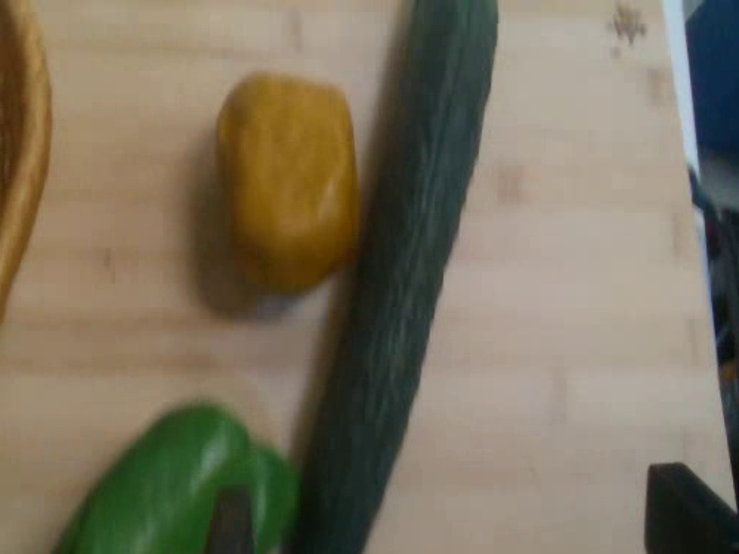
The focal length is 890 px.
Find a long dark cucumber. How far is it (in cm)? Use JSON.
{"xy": [358, 435], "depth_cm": 35.1}
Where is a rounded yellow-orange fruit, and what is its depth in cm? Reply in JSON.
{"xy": [285, 126], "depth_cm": 35.5}
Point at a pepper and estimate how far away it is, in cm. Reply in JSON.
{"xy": [144, 517], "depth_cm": 31.5}
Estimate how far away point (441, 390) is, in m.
0.384
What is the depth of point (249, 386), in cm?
37.5
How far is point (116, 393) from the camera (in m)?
0.369
